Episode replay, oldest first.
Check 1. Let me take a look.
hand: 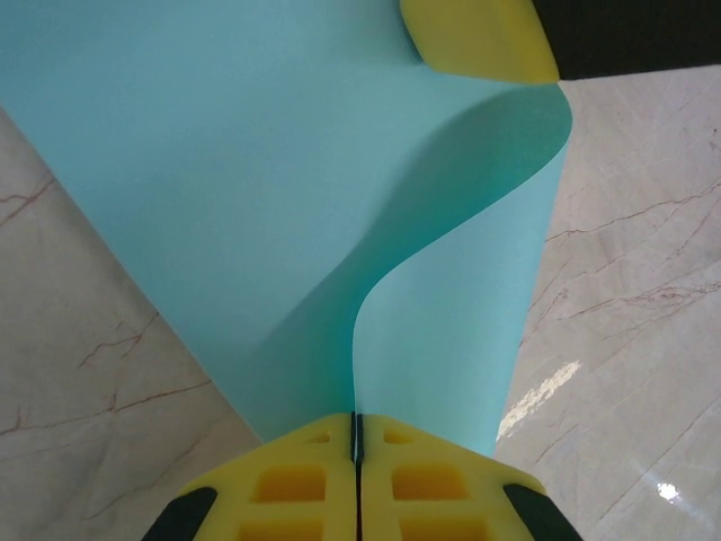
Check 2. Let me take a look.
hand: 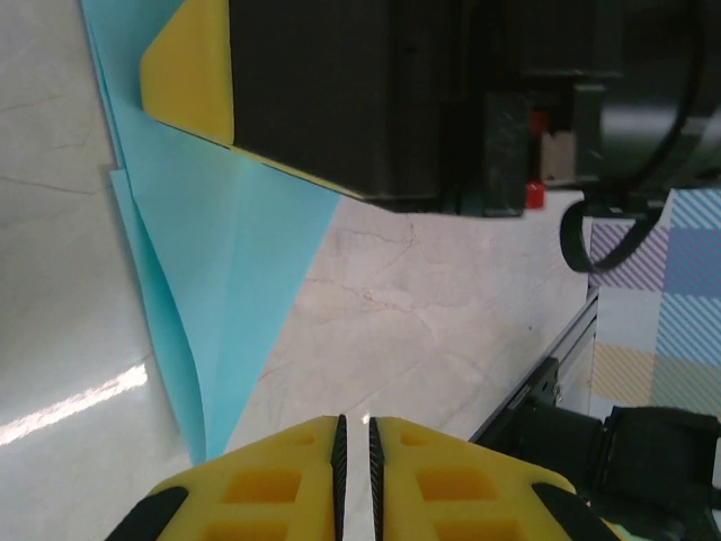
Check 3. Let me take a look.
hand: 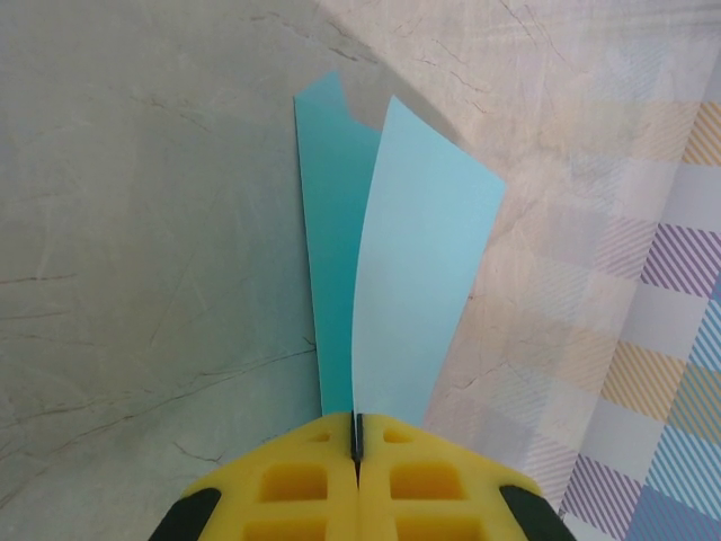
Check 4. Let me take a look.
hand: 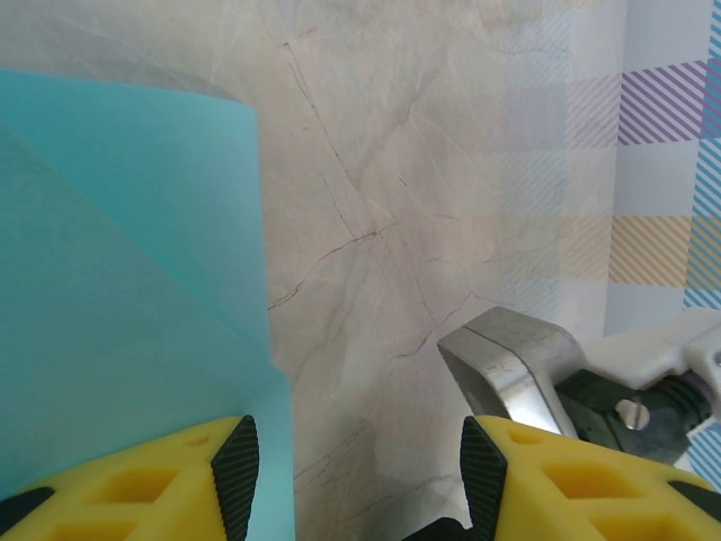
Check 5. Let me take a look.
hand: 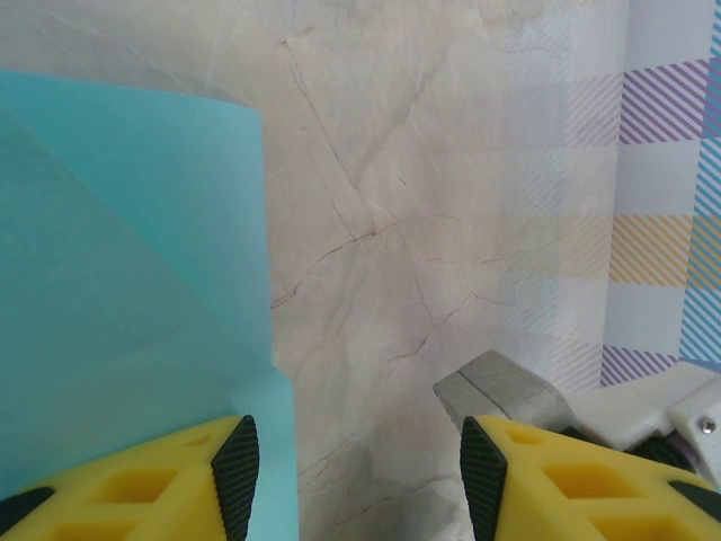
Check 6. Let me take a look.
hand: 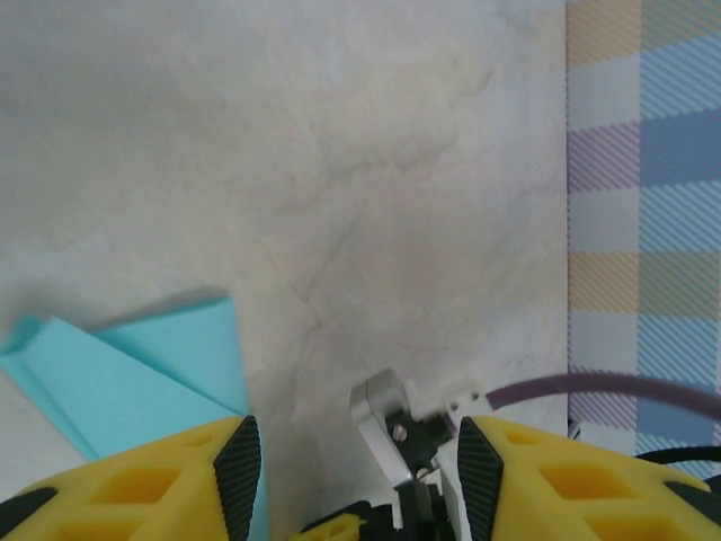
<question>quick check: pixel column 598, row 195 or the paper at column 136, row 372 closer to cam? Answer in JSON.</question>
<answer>{"answer": "paper at column 136, row 372"}</answer>
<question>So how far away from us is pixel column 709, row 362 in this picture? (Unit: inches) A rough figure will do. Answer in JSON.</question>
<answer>{"answer_in": 22}</answer>
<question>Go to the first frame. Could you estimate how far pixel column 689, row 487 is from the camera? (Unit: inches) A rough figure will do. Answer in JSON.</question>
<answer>{"answer_in": 6}</answer>
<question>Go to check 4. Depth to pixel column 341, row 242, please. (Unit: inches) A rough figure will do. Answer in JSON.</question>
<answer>{"answer_in": 5}</answer>
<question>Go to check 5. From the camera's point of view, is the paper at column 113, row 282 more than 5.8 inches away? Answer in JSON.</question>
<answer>{"answer": false}</answer>
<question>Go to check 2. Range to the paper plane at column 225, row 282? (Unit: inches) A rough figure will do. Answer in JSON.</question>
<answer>{"answer_in": 6}</answer>
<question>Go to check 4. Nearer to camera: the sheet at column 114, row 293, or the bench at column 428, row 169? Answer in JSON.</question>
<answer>{"answer": "sheet"}</answer>
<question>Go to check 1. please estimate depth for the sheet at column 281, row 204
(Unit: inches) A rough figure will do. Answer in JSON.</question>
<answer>{"answer_in": 3}</answer>
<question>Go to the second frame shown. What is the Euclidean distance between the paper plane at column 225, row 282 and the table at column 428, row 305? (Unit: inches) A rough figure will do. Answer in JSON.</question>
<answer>{"answer_in": 6}</answer>
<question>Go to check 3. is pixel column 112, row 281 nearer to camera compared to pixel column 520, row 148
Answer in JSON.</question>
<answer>{"answer": true}</answer>
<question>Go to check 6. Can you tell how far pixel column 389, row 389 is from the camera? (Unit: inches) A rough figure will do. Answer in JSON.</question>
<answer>{"answer_in": 7}</answer>
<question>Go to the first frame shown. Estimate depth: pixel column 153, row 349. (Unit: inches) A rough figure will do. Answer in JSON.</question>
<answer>{"answer_in": 3}</answer>
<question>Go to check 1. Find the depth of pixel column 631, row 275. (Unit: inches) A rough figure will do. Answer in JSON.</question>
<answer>{"answer_in": 5}</answer>
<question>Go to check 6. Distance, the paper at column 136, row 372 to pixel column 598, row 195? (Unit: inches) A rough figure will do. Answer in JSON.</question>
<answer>{"answer_in": 25}</answer>
